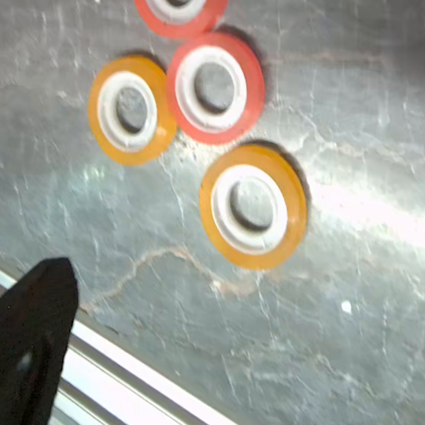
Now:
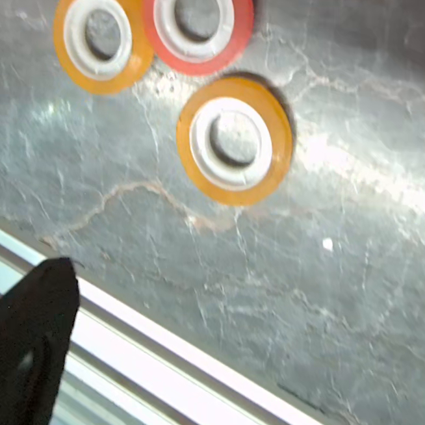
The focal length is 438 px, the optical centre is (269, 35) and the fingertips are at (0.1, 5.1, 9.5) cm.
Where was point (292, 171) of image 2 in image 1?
[308, 234]
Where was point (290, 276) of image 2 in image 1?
[313, 341]
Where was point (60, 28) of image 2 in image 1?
[94, 105]
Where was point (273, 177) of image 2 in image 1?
[290, 240]
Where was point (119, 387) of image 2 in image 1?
out of view
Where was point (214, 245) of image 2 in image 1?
[239, 309]
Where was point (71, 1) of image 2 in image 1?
[103, 81]
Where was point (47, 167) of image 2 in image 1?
[83, 236]
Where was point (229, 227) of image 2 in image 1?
[252, 291]
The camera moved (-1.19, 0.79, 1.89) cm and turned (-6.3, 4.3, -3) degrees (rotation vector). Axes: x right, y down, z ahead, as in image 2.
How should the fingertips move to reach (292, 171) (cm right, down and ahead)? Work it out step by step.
Match in image 1: (308, 234)
Lens distortion: small
With the camera's turn undone = (308, 234) rotated by (6.3, -4.3, 3) degrees = (265, 179)
Shift in x = 265 - 292 = -27 px
Pixels from centre = 265 - 269 = -4 px
Depth = (focal length * move right - pixels from centre * move ahead) / shift = (438 * (-1.19) - (-4) * 1.89) / (-27) = (-521.22 - (-7.56)) / (-27) = -513.66 / (-27) = 19.0 cm
Right of the camera ≈ 1.0 cm
Down from the camera ≈ 5.5 cm
From the fingertips = (right, down, depth) - fingertips = (1.0, 5.5, 19.0) - (0.1, 5.1, 9.5) = (0.9, 0.4, 9.5) cm
Is that point where the fingertips would close? no
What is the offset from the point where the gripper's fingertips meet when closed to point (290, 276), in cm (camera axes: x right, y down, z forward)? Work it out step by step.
Match in image 1: (313, 341)
Lens distortion: small
With the camera's turn undone = (313, 341) rotated by (6.3, -4.3, 3) degrees = (264, 274)
Shift in x = 264 - 290 = -26 px
Pixels from centre = 264 - 269 = -5 px
Depth = (focal length * move right - pixels from centre * move ahead) / shift = (438 * (-1.19) - (-5) * 1.89) / (-26) = (-521.22 - (-9.45)) / (-26) = -511.77 / (-26) = 19.7 cm
Right of the camera ≈ 1.0 cm
Down from the camera ≈ 10.1 cm
From the fingertips = (right, down, depth) - fingertips = (1.0, 10.1, 19.7) - (0.1, 5.1, 9.5) = (0.9, 5.0, 10.2) cm
Is that point where the fingertips would close? no
